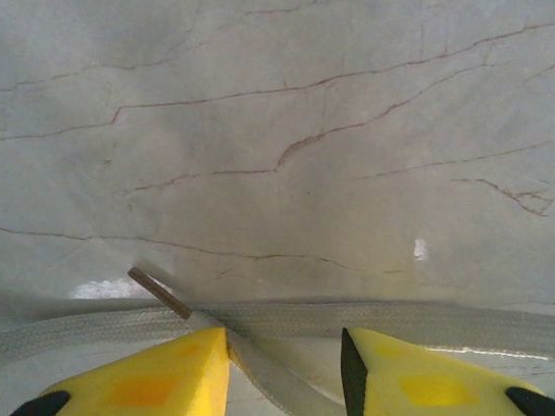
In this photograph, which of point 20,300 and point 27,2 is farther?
point 20,300

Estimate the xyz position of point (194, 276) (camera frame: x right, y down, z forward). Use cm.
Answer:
(-2.0, 1.6, 9.5)

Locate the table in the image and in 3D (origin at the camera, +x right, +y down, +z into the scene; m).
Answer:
[284,105], at (0.001, -0.020, 0.079)

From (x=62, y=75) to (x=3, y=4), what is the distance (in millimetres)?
15

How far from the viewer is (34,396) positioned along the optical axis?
0.113 metres

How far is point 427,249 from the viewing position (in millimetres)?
90

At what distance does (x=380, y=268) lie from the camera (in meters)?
0.093

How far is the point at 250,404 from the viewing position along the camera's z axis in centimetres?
11.0

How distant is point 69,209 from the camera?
0.089 metres

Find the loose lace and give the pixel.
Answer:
(416, 321)

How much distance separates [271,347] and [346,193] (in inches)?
1.76

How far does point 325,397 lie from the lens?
4.25 inches

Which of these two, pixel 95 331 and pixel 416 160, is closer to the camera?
pixel 416 160

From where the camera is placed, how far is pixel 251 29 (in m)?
0.073

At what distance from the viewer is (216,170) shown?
85 millimetres

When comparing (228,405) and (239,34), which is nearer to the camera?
(239,34)

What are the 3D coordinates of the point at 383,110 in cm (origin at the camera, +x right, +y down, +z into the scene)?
(2.1, -1.9, 7.8)

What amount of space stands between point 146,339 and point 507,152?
0.095m
